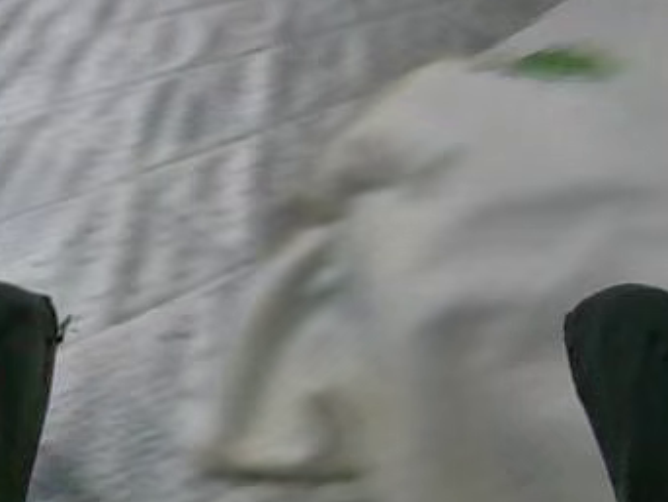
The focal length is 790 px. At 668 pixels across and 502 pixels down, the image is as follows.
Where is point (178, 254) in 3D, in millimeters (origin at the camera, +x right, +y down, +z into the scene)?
(-78, 2, 393)

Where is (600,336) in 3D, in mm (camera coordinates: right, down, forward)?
(33, 11, 102)

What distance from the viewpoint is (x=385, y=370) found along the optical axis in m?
0.27

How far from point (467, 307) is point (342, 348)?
5.9 centimetres

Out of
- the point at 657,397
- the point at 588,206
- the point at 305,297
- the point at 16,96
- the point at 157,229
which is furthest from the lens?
the point at 16,96

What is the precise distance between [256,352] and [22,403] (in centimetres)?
21.9

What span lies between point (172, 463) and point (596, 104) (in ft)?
0.65

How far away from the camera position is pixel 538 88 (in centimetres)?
28.8

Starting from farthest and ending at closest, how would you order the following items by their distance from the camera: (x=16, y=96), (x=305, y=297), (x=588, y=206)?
1. (x=16, y=96)
2. (x=305, y=297)
3. (x=588, y=206)

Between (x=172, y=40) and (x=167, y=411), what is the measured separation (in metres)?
0.37

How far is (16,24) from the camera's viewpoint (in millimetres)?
593

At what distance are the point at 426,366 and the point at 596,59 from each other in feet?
0.43

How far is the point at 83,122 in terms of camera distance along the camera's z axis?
48.7 centimetres

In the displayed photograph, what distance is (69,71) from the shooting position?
538 millimetres

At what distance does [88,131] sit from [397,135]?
255 mm

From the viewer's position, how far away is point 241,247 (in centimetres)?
40.6

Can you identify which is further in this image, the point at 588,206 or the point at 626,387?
the point at 588,206

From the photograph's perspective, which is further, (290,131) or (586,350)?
(290,131)

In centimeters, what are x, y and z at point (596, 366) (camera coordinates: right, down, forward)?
(3.3, 1.5, 10.3)

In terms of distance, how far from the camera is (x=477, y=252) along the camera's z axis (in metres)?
0.26

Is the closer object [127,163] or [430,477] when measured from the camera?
[430,477]

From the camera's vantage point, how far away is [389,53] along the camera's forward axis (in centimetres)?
62.5

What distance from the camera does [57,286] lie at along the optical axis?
1.194 ft
